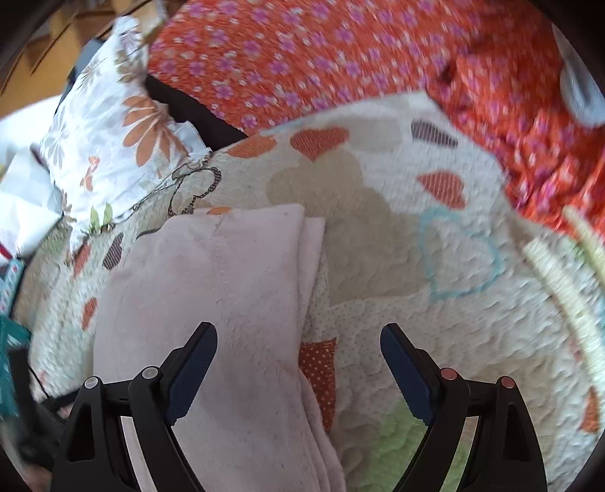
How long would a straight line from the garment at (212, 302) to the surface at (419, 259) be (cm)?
17.1
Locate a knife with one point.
not visible
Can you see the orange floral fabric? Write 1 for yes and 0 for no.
1
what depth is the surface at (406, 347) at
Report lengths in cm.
8.6
